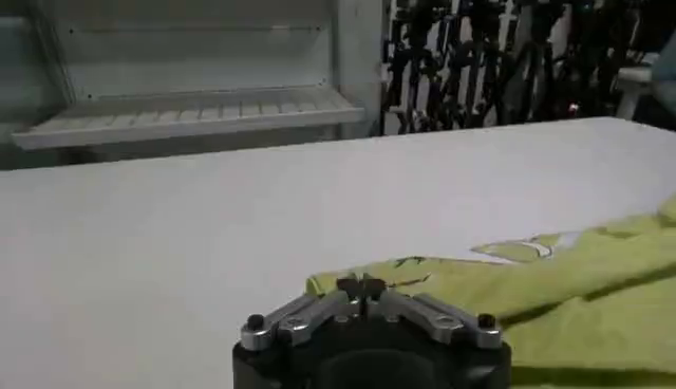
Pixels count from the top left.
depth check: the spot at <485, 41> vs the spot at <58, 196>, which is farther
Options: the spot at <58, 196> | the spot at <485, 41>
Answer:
the spot at <485, 41>
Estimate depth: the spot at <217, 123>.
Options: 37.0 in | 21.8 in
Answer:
37.0 in
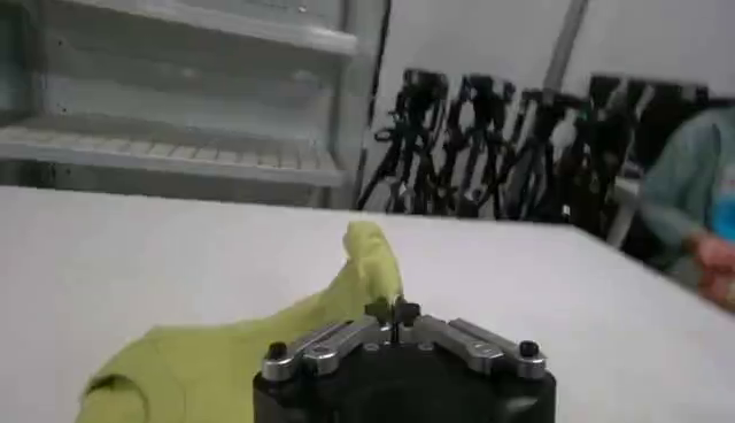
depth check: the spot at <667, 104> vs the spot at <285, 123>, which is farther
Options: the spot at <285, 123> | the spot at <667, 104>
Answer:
the spot at <667, 104>
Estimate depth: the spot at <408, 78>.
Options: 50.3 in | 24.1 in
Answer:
50.3 in
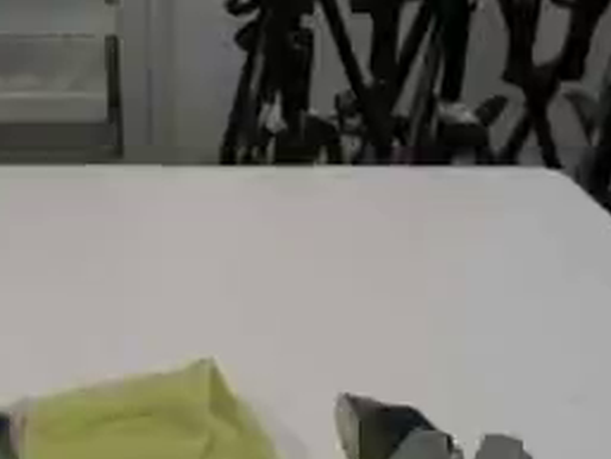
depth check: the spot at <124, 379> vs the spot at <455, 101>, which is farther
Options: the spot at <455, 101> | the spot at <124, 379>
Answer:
the spot at <455, 101>
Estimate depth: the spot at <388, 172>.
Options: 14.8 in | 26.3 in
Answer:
26.3 in
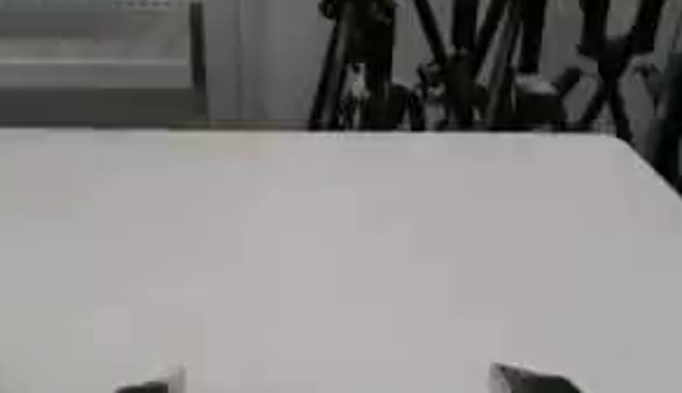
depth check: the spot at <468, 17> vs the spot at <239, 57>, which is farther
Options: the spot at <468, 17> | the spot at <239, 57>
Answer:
the spot at <239, 57>
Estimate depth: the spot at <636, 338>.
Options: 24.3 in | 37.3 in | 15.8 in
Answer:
15.8 in
